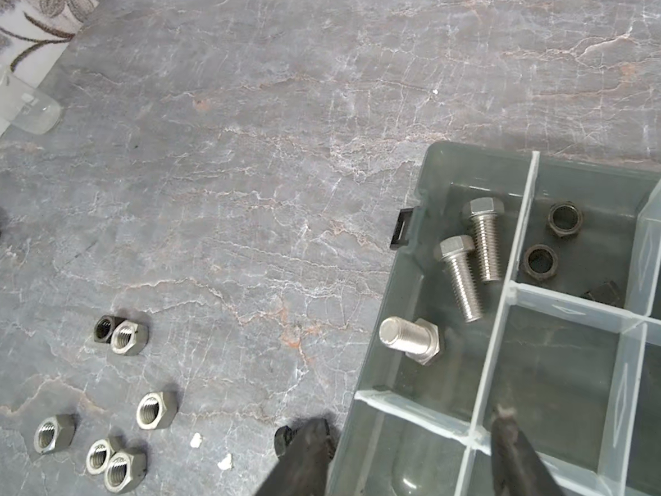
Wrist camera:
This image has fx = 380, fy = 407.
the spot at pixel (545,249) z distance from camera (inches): 8.4
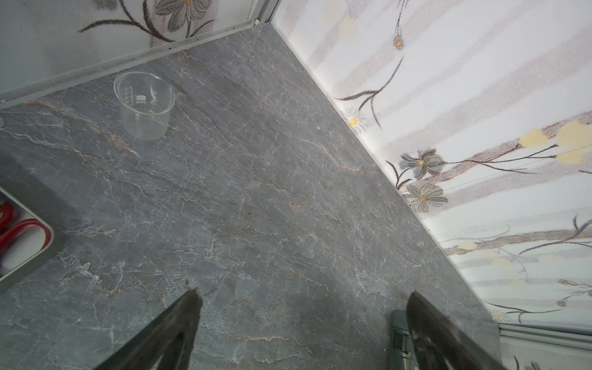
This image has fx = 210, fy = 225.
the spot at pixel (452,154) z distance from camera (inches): 19.0
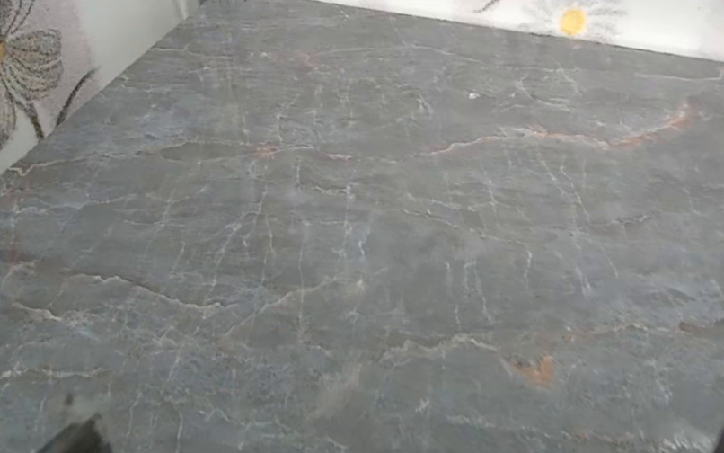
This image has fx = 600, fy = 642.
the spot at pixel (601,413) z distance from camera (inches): 8.9
